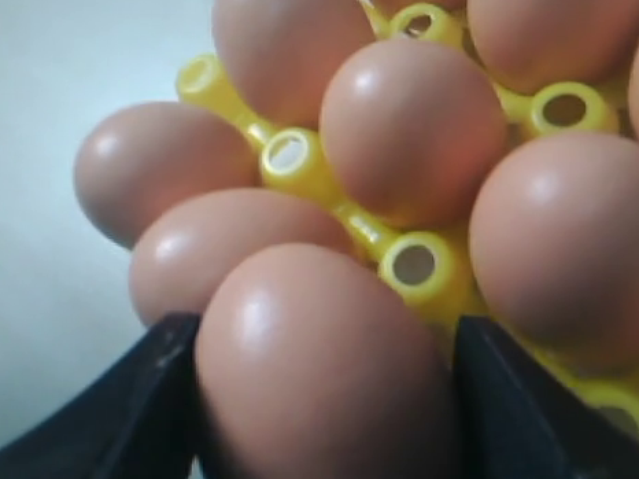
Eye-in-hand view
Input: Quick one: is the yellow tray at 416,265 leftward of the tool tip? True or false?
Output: False
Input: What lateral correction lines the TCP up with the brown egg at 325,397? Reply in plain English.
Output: It comes to 0.1 cm left.
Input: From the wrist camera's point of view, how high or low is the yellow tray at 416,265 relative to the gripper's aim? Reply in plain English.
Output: 0.3 cm up.
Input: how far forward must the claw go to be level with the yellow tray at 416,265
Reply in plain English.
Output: I'd say 3.2 cm.
